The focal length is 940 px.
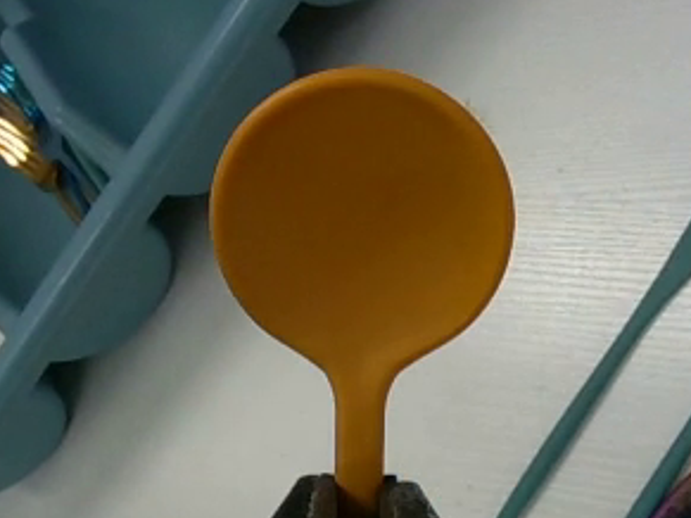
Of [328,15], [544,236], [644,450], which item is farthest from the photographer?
[328,15]

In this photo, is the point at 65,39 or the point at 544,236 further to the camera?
the point at 65,39

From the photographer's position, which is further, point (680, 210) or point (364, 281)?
point (680, 210)

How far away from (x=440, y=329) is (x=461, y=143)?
27mm

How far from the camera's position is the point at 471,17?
0.461 meters

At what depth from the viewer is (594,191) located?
398 mm

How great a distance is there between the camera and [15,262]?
1.936 feet

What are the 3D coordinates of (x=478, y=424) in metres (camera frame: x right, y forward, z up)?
(0.058, 0.404, -0.072)

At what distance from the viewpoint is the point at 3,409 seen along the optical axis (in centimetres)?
49.0

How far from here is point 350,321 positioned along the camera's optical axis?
0.446ft

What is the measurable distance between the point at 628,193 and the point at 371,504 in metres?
0.283

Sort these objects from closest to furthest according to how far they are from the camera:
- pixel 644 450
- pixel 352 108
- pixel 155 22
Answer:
pixel 352 108, pixel 644 450, pixel 155 22

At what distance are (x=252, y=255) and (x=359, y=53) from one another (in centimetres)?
38.4

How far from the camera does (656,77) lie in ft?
1.292

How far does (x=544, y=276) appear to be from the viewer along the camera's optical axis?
0.402m

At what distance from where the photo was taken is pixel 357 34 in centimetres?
50.4

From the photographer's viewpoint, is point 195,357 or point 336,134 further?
point 195,357

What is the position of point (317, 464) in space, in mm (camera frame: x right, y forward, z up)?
(-14, 453, -101)

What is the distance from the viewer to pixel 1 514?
60.2cm

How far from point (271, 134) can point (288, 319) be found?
0.027 m

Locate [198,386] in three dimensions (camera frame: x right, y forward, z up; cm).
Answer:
(-8.2, 51.7, -7.1)

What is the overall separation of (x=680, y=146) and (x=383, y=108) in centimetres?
28.8

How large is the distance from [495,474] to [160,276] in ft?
0.762
